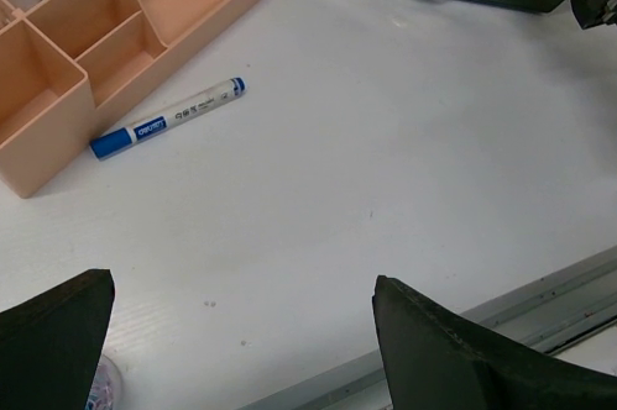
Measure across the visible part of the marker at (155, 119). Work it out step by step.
True size ≈ 14.2 cm
Endpoints: (92, 148), (242, 81)
Size in pixels = √((242 - 92)² + (148 - 81)²) = 164 px
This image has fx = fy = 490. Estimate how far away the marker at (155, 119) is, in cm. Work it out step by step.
Distance = focal length · true size / size in pixels = 490 · 14.2 / 164 = 42.4 cm
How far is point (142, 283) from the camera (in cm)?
38.0
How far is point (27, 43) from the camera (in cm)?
34.0
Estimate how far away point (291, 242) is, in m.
0.413
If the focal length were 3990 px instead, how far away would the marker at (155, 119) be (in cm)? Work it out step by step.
Distance = focal length · true size / size in pixels = 3990 · 14.2 / 164 = 345.5 cm
